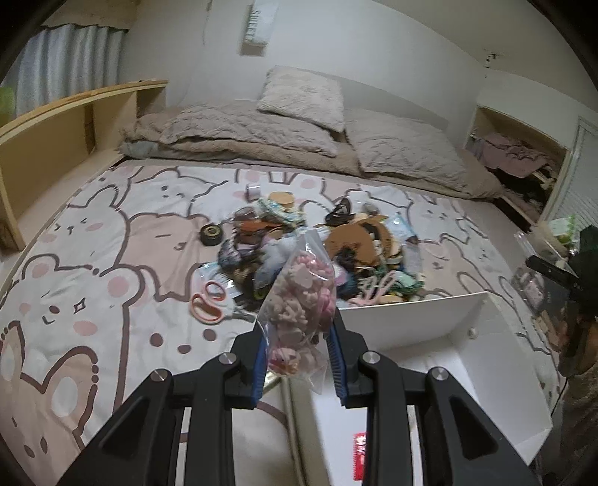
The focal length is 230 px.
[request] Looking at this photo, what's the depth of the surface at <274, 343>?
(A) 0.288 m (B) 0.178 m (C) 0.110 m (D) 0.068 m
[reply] (C)
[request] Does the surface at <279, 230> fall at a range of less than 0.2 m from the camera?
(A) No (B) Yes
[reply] (A)
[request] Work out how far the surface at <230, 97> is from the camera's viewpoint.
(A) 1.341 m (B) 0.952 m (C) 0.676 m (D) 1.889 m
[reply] (B)
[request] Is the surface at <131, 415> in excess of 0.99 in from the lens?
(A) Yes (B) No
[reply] (A)
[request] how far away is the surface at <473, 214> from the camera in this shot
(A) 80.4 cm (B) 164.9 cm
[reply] (A)
